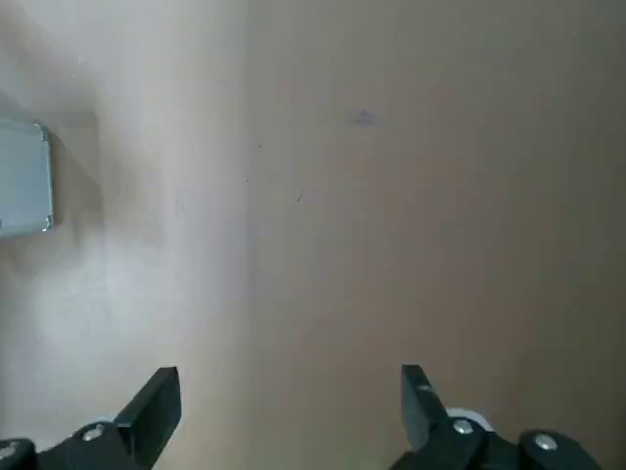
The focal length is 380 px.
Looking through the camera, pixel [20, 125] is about 52.0 cm away.
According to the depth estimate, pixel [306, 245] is 60.6 cm from the camera.
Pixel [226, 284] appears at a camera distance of 61.5 cm.
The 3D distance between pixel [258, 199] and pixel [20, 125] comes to 34.2 cm.
